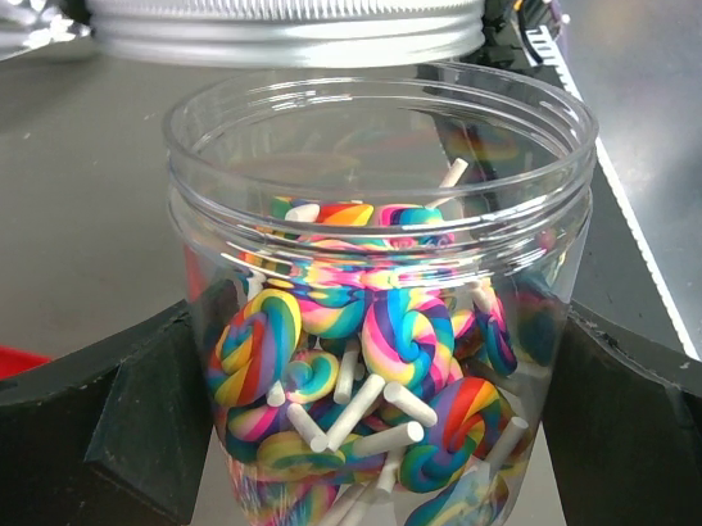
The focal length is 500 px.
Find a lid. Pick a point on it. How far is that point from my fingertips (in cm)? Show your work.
Where the fingertips would meet: at (376, 295), depth ≈ 14.9 cm
Lid: at (220, 10), depth ≈ 7.3 cm
Forward = object depth - fingertip depth = 7.3 - 14.9 = -7.6 cm
Right of the fingertips ≈ -2.3 cm
Down from the fingertips ≈ -5.1 cm
Total distance = √(forward² + right² + down²) = √((-7.6)² + (-2.3)² + (-5.1)²) = 9.4 cm
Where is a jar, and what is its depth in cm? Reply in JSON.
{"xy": [380, 307], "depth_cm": 7.8}
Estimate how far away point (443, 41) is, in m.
0.085
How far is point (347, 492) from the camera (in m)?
0.090
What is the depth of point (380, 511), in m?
0.091
